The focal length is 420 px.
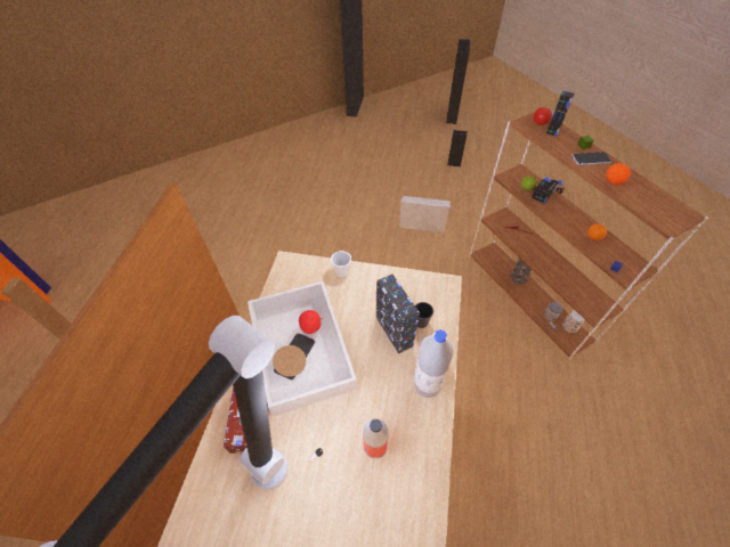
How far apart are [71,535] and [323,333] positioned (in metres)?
0.84

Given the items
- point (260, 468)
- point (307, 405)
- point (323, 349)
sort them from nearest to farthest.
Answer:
point (260, 468)
point (307, 405)
point (323, 349)

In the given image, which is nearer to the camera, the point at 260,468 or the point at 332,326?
the point at 260,468

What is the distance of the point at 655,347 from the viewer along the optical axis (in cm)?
225.7

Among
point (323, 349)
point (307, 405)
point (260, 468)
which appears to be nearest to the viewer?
point (260, 468)

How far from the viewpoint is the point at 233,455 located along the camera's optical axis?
3.842 feet

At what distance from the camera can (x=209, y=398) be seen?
0.68m

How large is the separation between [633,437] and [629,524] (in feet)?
1.28

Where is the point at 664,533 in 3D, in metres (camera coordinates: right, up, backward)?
(1.247, -1.086, -1.737)

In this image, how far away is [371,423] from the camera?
103.1 centimetres

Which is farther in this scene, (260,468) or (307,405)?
(307,405)

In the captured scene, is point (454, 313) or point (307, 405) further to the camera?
point (454, 313)

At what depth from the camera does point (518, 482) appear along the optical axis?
1.86 meters

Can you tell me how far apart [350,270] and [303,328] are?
32.0 cm

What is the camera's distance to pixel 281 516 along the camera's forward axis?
3.537ft

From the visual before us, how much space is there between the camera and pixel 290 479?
113.2 centimetres

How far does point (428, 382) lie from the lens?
3.860 ft

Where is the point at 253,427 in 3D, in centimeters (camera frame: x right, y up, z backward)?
(-23.2, -32.2, -86.9)

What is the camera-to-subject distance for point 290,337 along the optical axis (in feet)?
4.56

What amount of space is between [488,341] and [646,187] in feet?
3.47

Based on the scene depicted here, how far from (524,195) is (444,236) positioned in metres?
0.76

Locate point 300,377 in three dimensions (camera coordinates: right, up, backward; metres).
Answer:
(-0.202, -0.327, -1.305)

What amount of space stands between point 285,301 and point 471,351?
3.991ft
